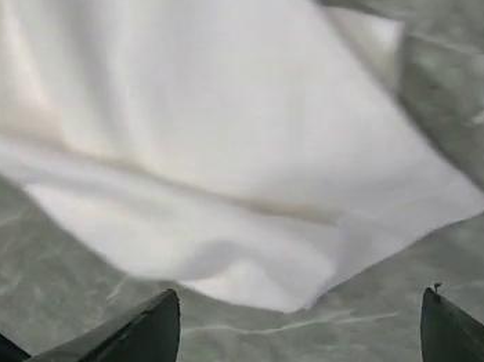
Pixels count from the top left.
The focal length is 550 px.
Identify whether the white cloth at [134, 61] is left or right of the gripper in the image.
left

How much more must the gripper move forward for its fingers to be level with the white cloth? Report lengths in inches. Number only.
3.3

